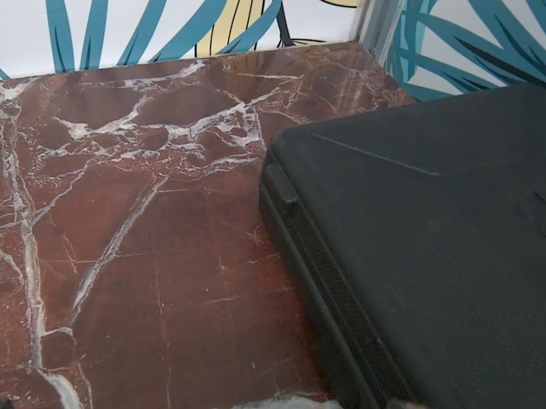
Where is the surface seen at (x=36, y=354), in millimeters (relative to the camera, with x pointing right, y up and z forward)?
(-124, -74, 178)

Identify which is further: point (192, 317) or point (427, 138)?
point (427, 138)

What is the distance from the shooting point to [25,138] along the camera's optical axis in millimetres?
282

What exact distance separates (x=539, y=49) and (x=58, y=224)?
0.376 metres

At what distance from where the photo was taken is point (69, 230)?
0.231 m

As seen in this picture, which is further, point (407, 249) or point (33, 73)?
point (33, 73)

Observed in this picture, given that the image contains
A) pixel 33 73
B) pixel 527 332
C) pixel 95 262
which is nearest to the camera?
pixel 527 332

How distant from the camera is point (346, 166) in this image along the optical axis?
208mm

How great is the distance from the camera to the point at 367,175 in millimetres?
205

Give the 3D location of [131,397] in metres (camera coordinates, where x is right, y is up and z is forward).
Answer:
(-0.070, -0.089, 0.175)

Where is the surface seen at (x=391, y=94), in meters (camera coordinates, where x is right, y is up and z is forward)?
(0.106, 0.097, 0.390)

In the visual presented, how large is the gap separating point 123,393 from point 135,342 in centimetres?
2.5

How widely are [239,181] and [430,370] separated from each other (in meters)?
0.175

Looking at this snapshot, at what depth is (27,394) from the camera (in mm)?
165

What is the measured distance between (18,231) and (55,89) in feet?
0.548

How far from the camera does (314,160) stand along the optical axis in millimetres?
209

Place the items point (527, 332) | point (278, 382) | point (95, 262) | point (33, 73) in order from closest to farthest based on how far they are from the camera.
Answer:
point (527, 332)
point (278, 382)
point (95, 262)
point (33, 73)

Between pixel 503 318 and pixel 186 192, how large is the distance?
7.39 inches

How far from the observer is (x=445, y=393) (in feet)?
0.463

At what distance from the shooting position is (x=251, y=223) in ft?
0.851

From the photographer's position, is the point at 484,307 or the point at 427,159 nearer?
the point at 484,307

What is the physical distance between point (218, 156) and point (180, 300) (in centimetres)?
12.3

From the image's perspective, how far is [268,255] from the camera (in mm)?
245
